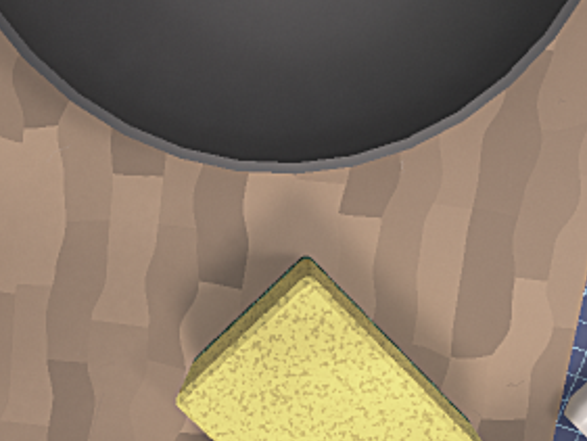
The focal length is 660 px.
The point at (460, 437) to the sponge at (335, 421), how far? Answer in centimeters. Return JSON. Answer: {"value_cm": 4.0}
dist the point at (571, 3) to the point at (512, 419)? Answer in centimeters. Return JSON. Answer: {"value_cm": 14.6}
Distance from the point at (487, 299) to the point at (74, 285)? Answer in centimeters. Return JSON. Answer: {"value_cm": 14.9}
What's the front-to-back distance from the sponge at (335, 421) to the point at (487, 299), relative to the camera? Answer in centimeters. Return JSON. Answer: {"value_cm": 3.6}
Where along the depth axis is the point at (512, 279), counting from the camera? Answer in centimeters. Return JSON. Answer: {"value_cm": 23.6}
